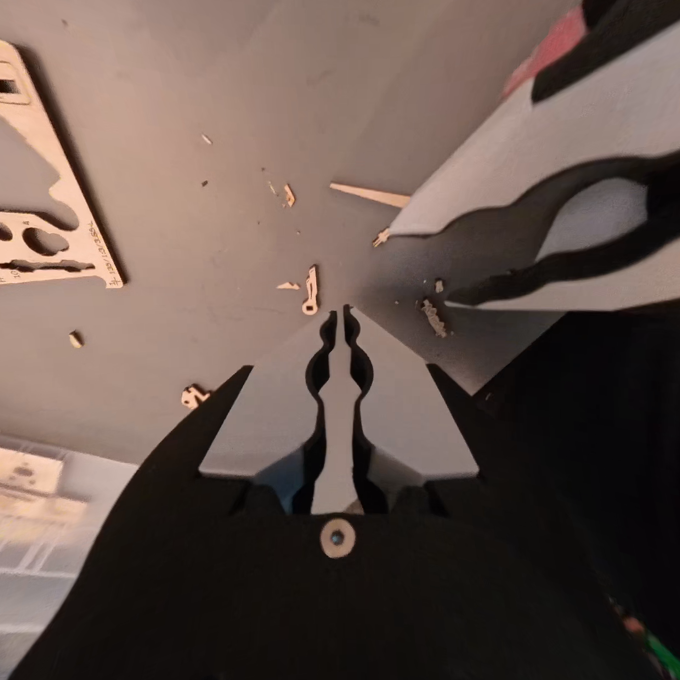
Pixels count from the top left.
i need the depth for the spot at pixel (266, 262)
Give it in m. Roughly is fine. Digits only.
0.15
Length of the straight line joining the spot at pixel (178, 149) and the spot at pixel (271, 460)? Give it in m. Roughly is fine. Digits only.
0.13
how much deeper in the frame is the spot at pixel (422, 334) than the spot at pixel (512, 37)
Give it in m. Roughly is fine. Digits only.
0.08
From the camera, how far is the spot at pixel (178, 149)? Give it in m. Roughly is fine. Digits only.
0.12
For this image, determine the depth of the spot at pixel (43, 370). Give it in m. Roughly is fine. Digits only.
0.18
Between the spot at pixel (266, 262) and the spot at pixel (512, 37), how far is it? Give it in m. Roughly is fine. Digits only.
0.14
